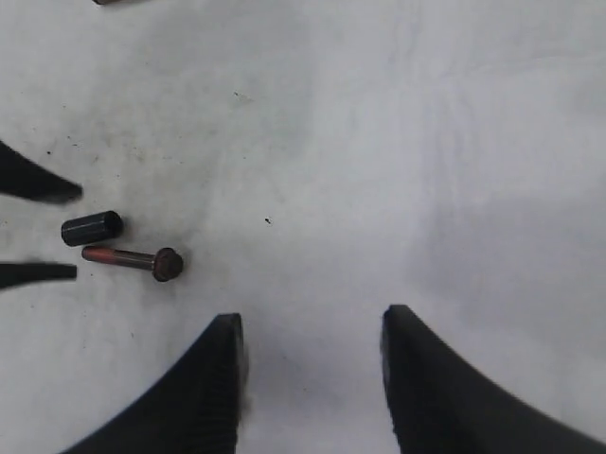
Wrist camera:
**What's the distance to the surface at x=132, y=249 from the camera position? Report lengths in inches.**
11.7 inches

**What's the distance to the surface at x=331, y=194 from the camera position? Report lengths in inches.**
10.4 inches

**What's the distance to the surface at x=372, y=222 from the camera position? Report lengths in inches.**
9.9 inches

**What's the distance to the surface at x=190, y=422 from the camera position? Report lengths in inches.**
3.1 inches

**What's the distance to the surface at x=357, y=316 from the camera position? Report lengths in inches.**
9.6 inches

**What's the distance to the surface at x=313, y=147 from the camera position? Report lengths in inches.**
10.8 inches

